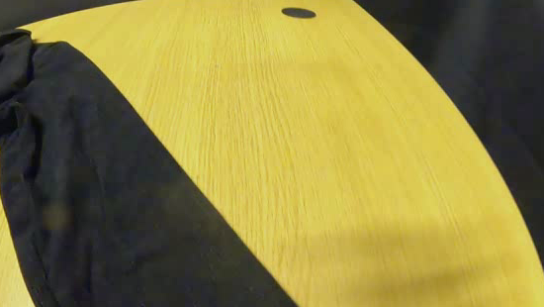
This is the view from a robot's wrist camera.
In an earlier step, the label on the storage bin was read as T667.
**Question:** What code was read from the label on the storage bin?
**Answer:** T667

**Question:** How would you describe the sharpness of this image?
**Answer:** The image is somewhat soft and lacks fine detail.

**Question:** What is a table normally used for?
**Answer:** Supporting objects

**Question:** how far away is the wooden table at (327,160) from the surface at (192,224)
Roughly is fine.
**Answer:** ~11 cm

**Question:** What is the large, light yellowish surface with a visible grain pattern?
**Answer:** It is a wooden or wood-effect tabletop.

